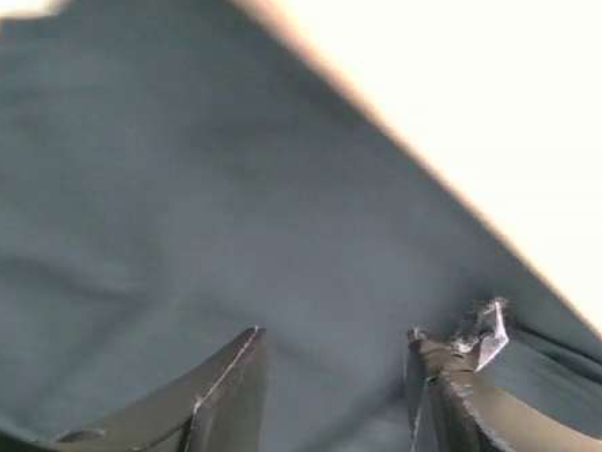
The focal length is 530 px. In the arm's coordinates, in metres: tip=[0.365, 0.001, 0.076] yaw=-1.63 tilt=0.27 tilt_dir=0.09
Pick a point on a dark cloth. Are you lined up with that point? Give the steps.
Dark cloth: at (180, 196)
Spot straight below the gripper: (344, 229)
Gap right in the image: about -0.061 m
Gap up in the image: about 0.013 m
Image right, in the arm's axes = (cos(yaw), sin(yaw)) = (cos(-1.63), sin(-1.63)) = (-0.059, -0.998)
Image up, in the arm's axes = (-sin(yaw), cos(yaw)) = (0.998, -0.059)
Move = gap right * image right + gap up * image up = -0.061 * (-0.059, -0.998) + 0.013 * (0.998, -0.059) = (0.017, 0.060) m
New position = tip + move = (0.365, 0.001) + (0.017, 0.060) = (0.382, 0.061) m
Distance to move = sqrt(0.017^2 + 0.060^2) = 0.062 m
Lined up (within 0.02 m)? 0.062 >= 0.02, so no
